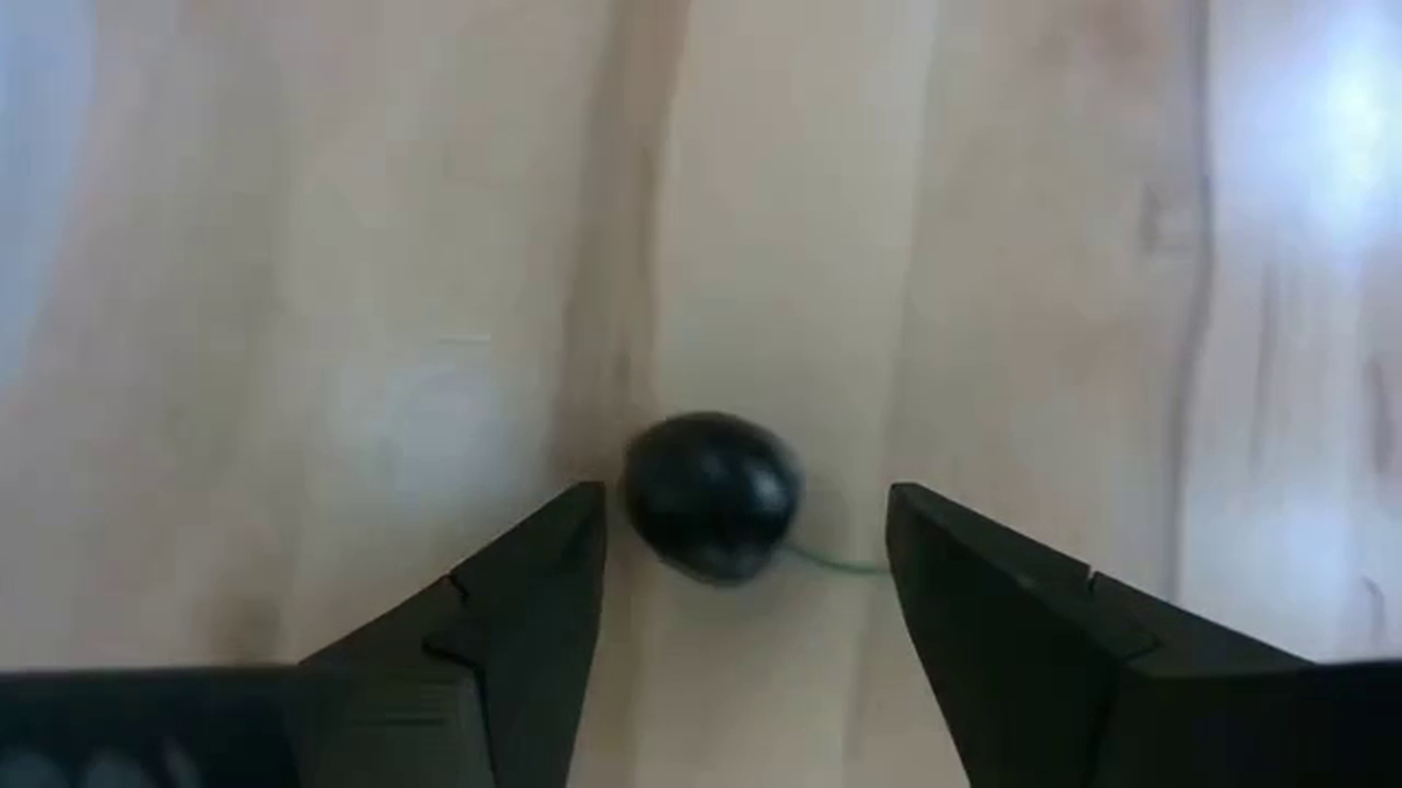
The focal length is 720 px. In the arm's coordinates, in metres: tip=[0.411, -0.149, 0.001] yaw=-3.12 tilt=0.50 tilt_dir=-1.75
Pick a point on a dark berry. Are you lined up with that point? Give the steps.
Dark berry: at (710, 493)
Where the gripper would land: (765, 514)
Offset right in the image ~ -0.009 m
Offset up in the image ~ 0.003 m
Image right, in the arm's axes = (cos(yaw), sin(yaw)) = (cos(-3.12), sin(-3.12)) = (-1.000, -0.022)
Image up, in the arm's axes = (-sin(yaw), cos(yaw)) = (0.022, -1.000)
Move = offset right * image right + offset up * image up = -0.009 * (-1.000, -0.022) + 0.003 * (0.022, -1.000) = (0.009, -0.003) m
Goal = tip + move = (0.411, -0.149) + (0.009, -0.003) = (0.420, -0.152) m
Length of the move = sqrt(0.009**2 + (-0.003)**2) = 0.009 m
Lined up (within 0.02 m)? 0.009 < 0.02, so yes
